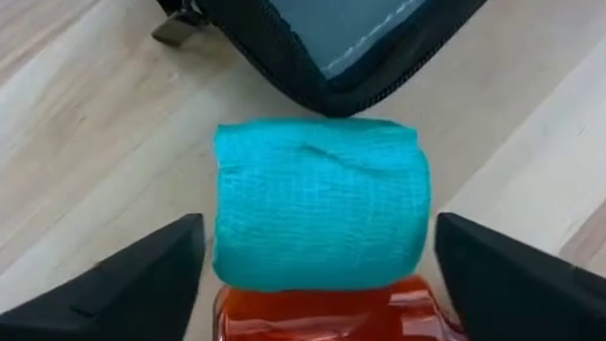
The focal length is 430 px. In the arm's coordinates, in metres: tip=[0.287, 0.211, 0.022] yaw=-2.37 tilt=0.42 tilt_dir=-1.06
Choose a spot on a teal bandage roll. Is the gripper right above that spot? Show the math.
Teal bandage roll: at (324, 181)
Going straight down, the gripper lands at: (324, 228)
Error right in the picture ≈ -0.002 m
Error up in the picture ≈ 0.012 m
Picture right, in the arm's axes = (cos(yaw), sin(yaw)) = (cos(-2.37), sin(-2.37)) = (-0.717, -0.697)
Picture up, in the arm's axes = (-sin(yaw), cos(yaw)) = (0.697, -0.717)
Move = error right × picture right + error up × picture up = -0.002 × (-0.717, -0.697) + 0.012 × (0.697, -0.717) = (0.010, -0.007) m
New position = tip + move = (0.287, 0.211) + (0.010, -0.007) = (0.297, 0.204) m
Distance to move = √(0.010² + (-0.007)²) = 0.012 m
Lined up (within 0.02 m)? 0.012 < 0.02, so yes
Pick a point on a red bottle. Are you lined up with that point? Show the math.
Red bottle: at (367, 339)
Going straight down, the gripper lands at: (324, 228)
Error right in the picture ≈ 0.014 m
Error up in the picture ≈ -0.033 m
Picture right, in the arm's axes = (cos(yaw), sin(yaw)) = (cos(-2.37), sin(-2.37)) = (-0.717, -0.697)
Picture up, in the arm's axes = (-sin(yaw), cos(yaw)) = (0.697, -0.717)
Move = error right × picture right + error up × picture up = 0.014 × (-0.717, -0.697) + (-0.033) × (0.697, -0.717) = (-0.033, 0.014) m
New position = tip + move = (0.287, 0.211) + (-0.033, 0.014) = (0.254, 0.225) m
Distance to move = √((-0.033)² + 0.014²) = 0.036 m
Lined up (within 0.02 m)? 0.036 ≥ 0.02, so no
